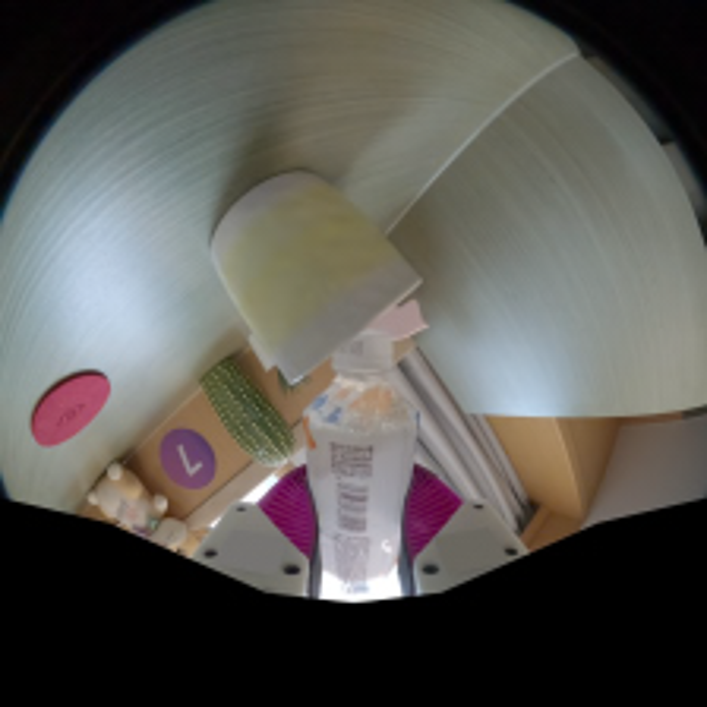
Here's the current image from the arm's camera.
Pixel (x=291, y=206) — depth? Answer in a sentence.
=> The scene depth at pixel (x=291, y=206) is 11.0 centimeters.
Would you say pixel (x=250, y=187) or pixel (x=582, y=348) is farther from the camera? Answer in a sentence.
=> Measured from the camera, the farther of pixel (x=250, y=187) and pixel (x=582, y=348) is pixel (x=582, y=348).
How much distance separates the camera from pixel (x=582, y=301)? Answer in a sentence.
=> From the lens, pixel (x=582, y=301) is about 22.0 centimeters away.
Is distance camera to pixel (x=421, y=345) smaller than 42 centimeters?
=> Nope
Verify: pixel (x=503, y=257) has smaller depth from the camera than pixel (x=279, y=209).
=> Nope
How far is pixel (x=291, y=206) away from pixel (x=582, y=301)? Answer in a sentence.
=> The straight-line distance between pixel (x=291, y=206) and pixel (x=582, y=301) is 30.0 centimeters.
